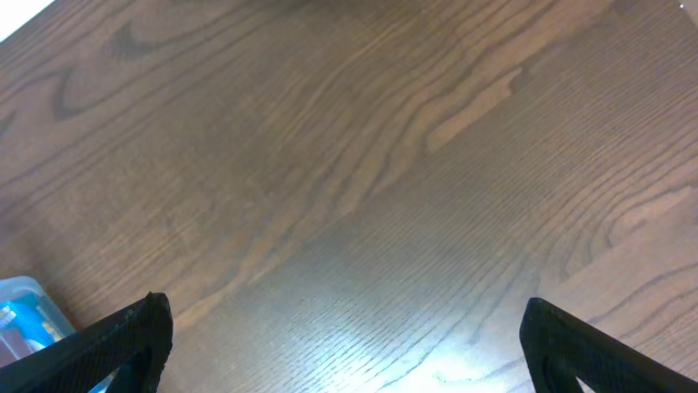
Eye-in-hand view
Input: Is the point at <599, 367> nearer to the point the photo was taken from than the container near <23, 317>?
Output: yep
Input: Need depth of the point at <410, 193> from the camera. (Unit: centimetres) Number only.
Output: 35.3
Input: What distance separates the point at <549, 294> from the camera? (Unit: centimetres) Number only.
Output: 35.3
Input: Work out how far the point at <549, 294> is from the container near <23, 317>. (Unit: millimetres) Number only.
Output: 514
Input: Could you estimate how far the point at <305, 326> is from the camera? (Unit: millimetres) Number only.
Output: 360
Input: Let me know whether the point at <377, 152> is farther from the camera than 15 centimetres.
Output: yep
